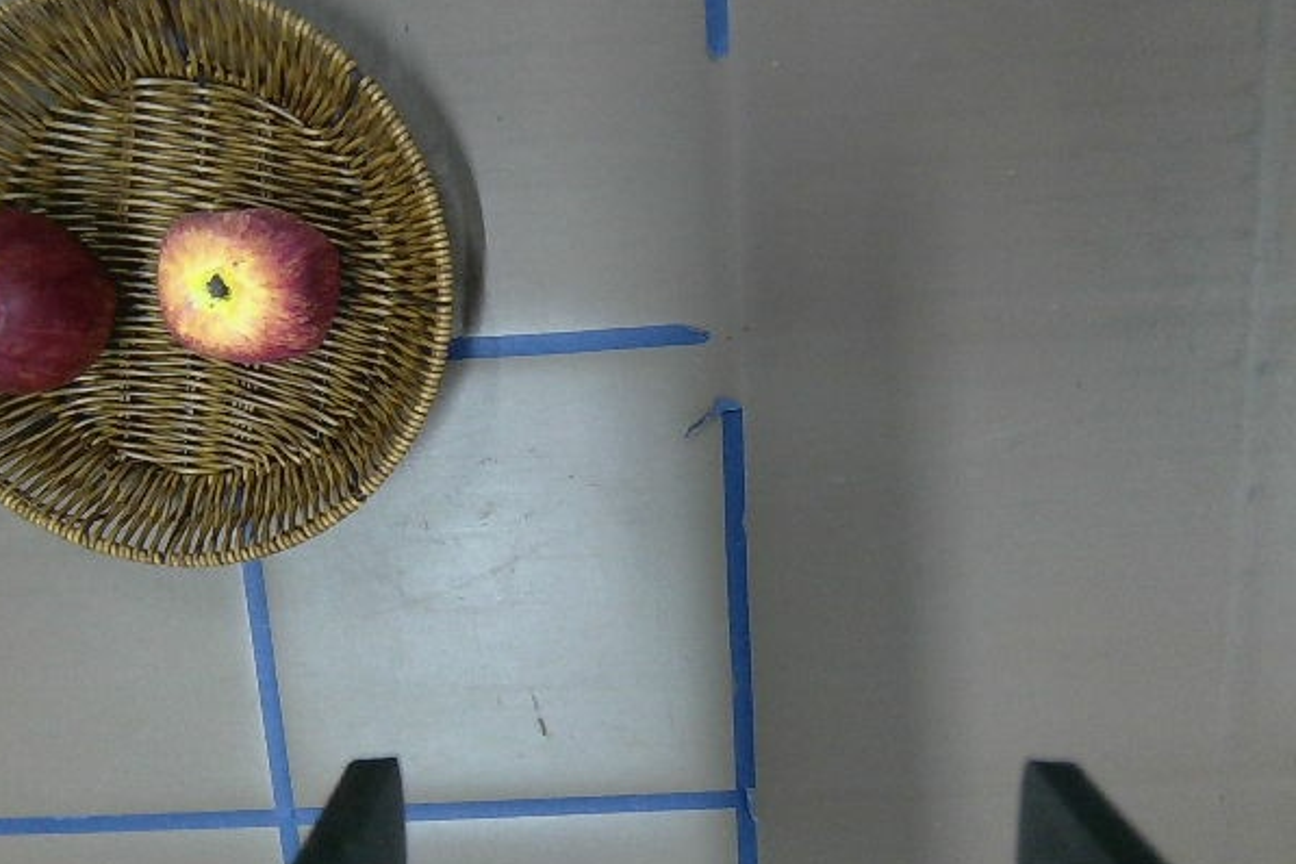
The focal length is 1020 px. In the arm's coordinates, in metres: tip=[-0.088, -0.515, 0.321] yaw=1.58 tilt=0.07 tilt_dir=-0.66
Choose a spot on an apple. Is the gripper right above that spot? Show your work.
Apple: at (246, 274)
Where the gripper would land: (690, 360)
Offset right in the picture: about -0.174 m
Offset up in the picture: about 0.048 m
Picture right, in the arm's axes = (cos(yaw), sin(yaw)) = (cos(1.58), sin(1.58)) = (-0.009, 1.000)
Picture up, in the arm's axes = (-sin(yaw), cos(yaw)) = (-1.000, -0.009)
Move = offset right * picture right + offset up * picture up = -0.174 * (-0.009, 1.000) + 0.048 * (-1.000, -0.009) = (-0.046, -0.174) m
Target = tip + move = (-0.088, -0.515) + (-0.046, -0.174) = (-0.134, -0.689) m
Length of the move = sqrt((-0.046)^2 + (-0.174)^2) = 0.180 m
Lined up (within 0.02 m)? 0.180 >= 0.02, so no
